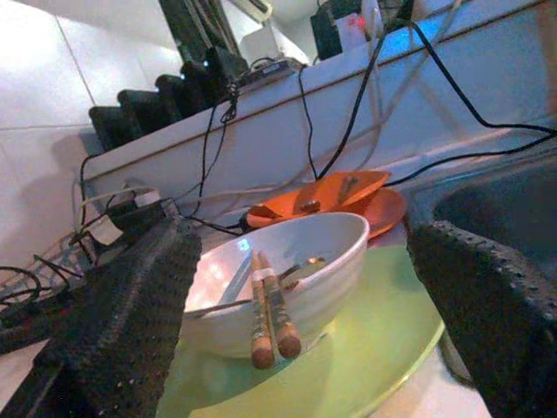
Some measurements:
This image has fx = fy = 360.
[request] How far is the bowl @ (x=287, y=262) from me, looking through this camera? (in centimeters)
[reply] 30.6 centimeters
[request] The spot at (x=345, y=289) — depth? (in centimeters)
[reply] 19.7 centimeters
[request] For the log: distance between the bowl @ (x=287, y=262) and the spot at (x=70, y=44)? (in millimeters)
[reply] 867 millimeters
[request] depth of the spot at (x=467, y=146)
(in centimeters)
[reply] 55.2 centimeters
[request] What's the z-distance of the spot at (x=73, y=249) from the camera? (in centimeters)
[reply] 69.8 centimeters
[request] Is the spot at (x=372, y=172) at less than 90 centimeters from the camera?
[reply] Yes
